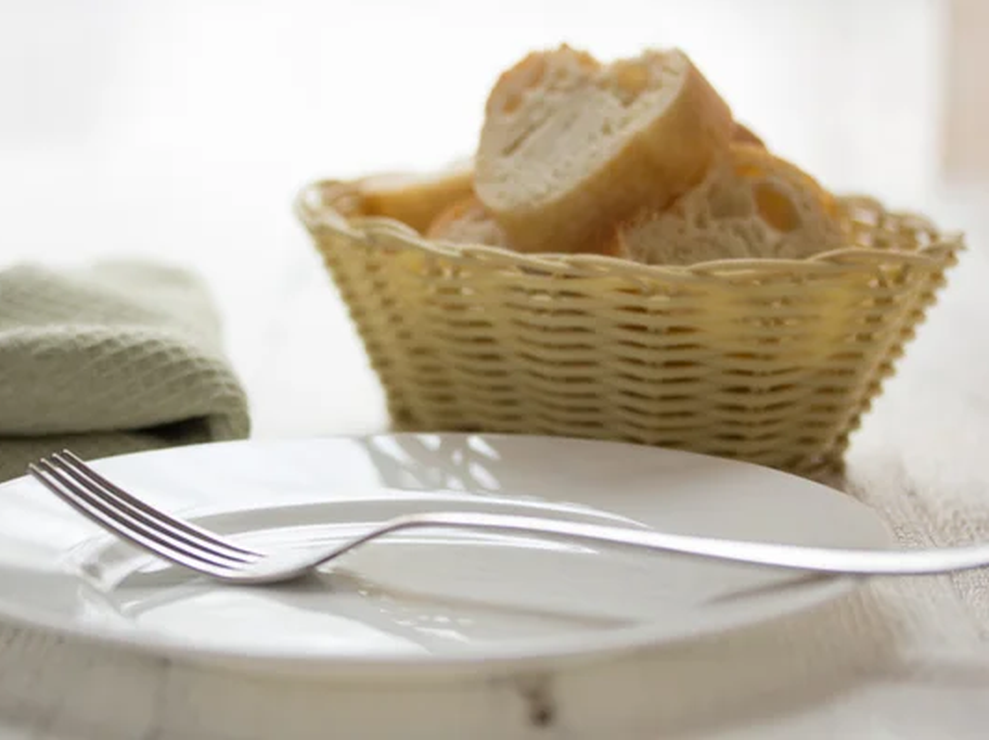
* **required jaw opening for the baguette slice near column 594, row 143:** 2.4 in.
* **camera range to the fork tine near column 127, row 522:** 25.3 in.
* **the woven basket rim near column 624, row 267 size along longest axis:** 8.2 in.
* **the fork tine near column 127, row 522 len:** 2.3 in.
